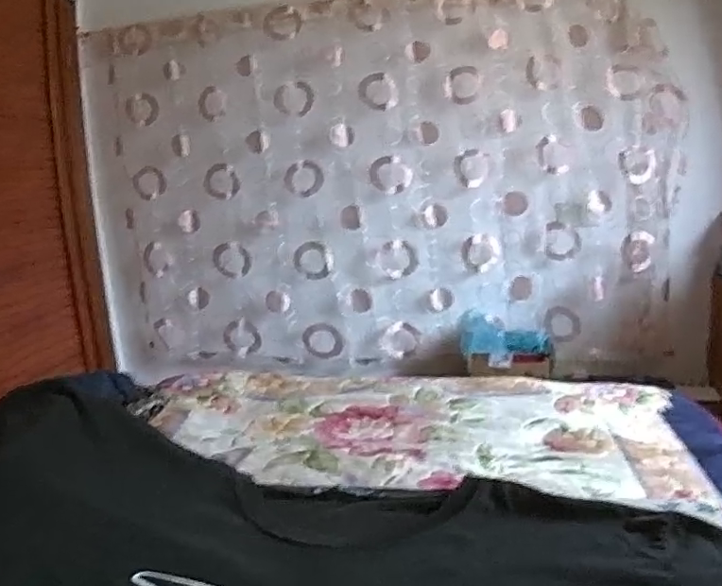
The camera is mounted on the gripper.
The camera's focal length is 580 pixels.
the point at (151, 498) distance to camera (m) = 0.42
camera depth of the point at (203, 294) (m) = 2.32
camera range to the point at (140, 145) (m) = 2.25
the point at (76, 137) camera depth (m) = 1.40
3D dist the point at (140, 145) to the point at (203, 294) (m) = 0.68
